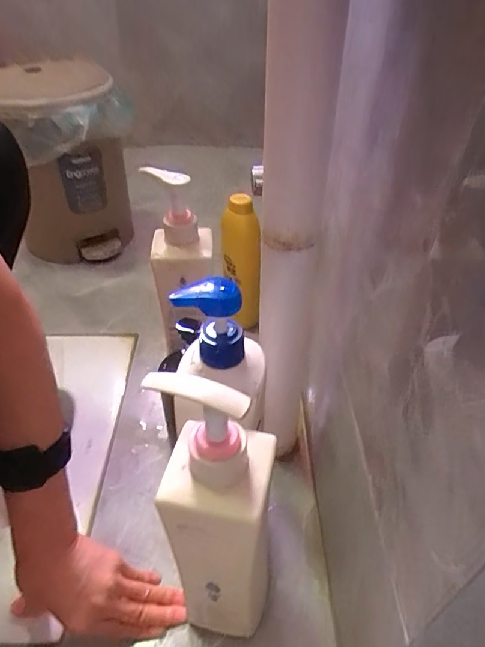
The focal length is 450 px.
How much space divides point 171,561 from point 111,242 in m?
0.640

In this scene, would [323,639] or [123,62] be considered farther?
[123,62]

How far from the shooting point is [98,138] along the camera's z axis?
786 millimetres

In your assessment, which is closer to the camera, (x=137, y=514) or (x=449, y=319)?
(x=449, y=319)

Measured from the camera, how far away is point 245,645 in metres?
0.378

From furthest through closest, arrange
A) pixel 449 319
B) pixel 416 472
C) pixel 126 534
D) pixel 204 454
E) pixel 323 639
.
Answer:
pixel 126 534
pixel 323 639
pixel 204 454
pixel 416 472
pixel 449 319

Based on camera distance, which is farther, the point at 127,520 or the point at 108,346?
the point at 108,346

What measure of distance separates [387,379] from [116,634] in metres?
0.320

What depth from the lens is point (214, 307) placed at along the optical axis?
1.036ft

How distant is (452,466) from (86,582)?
31.8cm

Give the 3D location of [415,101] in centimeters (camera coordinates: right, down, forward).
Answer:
(9.3, -11.9, 25.2)

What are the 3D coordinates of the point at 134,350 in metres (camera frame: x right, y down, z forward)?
(-0.169, 0.043, 0.708)

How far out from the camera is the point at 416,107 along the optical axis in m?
0.259

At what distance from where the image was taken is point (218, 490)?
25.9cm

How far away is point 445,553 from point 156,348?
54.7 centimetres

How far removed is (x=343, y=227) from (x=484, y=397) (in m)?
0.274

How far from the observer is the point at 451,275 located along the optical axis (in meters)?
0.191

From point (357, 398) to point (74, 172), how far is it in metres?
0.663

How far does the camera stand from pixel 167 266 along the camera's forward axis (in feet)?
1.594

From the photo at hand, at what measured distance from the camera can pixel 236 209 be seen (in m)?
0.628

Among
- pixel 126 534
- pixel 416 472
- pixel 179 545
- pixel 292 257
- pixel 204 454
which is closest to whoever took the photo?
pixel 416 472

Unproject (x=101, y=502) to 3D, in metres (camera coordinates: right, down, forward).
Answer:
(-0.160, 0.204, 0.500)

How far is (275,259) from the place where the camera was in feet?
2.029
